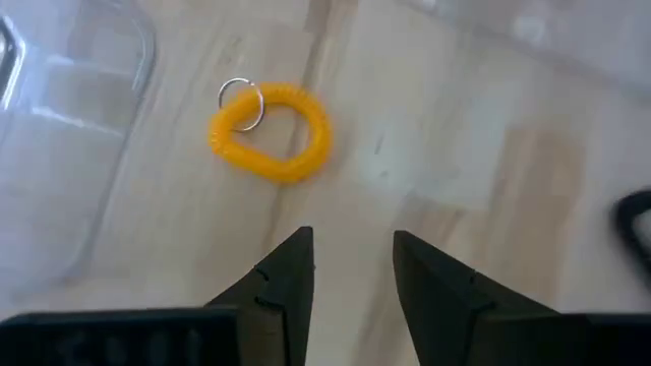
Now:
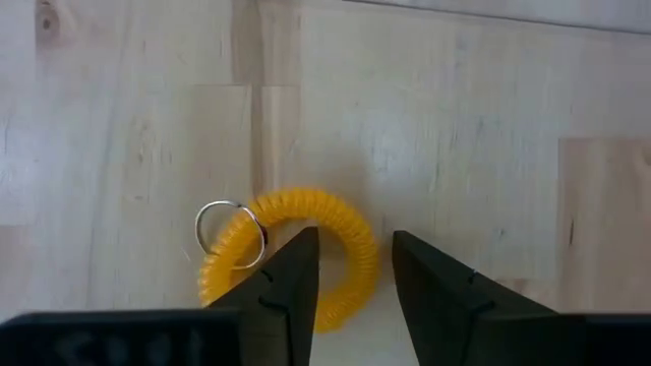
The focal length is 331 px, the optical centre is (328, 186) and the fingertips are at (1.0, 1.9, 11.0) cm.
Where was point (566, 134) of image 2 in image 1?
[512, 124]
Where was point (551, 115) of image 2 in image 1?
[505, 109]
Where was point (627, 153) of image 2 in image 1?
[552, 144]
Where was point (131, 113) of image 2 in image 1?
[233, 30]
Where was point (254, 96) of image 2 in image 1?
[315, 42]
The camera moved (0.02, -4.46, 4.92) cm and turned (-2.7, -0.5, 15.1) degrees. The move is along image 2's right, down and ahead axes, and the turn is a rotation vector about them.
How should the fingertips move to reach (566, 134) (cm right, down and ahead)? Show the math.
Match in image 1: (512, 124)
Lens distortion: small
Without the rotation = (512, 124) rotated by (2.7, 0.5, -15.1) degrees = (493, 60)
Parallax in y = 60 - 134 = -74 px
Pixels from centre = 60 - 186 = -126 px
Depth = (focal length × move down - pixels from centre × move ahead) / parallax = (331 × (-4.46) - (-126) × 4.92) / (-74) = (-1476.26 - (-619.92)) / (-74) = -856.34 / (-74) = 11.6 cm
Right of the camera ≈ 8.5 cm
Down from the camera ≈ -1.8 cm
Offset = (right, down, depth) - fingertips = (8.5, -1.8, 11.6) - (1.0, 1.9, 11.0) = (7.5, -3.7, 0.6) cm
Would the fingertips close on that exact spot? no
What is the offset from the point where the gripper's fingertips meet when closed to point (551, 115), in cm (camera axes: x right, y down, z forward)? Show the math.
Match in image 1: (505, 109)
Lens distortion: small
Without the rotation = (505, 109) rotated by (2.7, 0.5, -15.1) degrees = (483, 47)
Parallax in x = 483 - 551 = -68 px
Pixels from centre = 483 - 328 = 155 px
Depth = (focal length × move right - pixels from centre × move ahead) / parallax = (331 × 0.02 - 155 × 4.92) / (-68) = (6.62 - 762.6) / (-68) = -755.98 / (-68) = 11.1 cm
Right of the camera = (x - centre x) × depth / focal length = (551 - 328) × 11.1 / 331 = 7.5 cm
Down from the camera = (y - centre y) × depth / focal length = (115 - 186) × 11.1 / 331 = -2.4 cm
Offset = (right, down, depth) - fingertips = (7.5, -2.4, 11.1) - (1.0, 1.9, 11.0) = (6.5, -4.3, 0.1) cm
Would the fingertips close on that exact spot? no
